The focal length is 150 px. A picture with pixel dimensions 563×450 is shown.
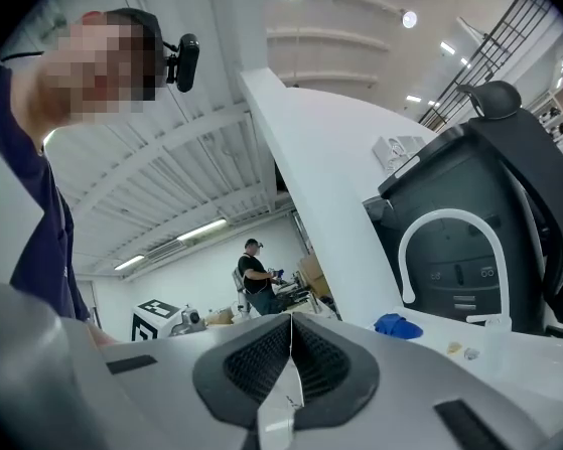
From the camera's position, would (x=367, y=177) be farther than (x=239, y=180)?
No

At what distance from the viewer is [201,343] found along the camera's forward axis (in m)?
0.055

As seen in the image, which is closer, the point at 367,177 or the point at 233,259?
the point at 367,177

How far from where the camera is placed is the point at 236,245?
3.929m

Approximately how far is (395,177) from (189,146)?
6.985ft

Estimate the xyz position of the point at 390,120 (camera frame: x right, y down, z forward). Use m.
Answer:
(1.727, -1.764, 1.903)

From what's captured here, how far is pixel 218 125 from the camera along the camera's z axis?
1396 mm

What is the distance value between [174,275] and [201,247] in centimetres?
121.0

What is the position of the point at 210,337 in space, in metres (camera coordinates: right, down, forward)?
(-0.037, 0.056, 0.062)

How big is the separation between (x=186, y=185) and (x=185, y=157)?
2.086 ft

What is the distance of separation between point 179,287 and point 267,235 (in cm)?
287.3

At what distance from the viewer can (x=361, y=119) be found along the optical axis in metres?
1.870

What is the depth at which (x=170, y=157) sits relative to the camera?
1.611 metres

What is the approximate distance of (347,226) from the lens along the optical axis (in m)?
0.588

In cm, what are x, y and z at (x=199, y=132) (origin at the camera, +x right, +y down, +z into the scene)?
(-87.1, -99.4, 142.0)

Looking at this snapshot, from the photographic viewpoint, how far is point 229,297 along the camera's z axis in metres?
3.538

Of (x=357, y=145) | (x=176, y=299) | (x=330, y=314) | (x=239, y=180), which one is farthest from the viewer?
(x=176, y=299)

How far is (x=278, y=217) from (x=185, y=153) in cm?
270.8

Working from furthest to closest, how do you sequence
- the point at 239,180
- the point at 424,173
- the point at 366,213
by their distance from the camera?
the point at 239,180 → the point at 366,213 → the point at 424,173

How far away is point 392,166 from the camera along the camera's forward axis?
0.531 metres

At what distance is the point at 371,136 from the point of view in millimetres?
1749

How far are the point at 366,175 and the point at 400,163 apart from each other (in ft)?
3.918
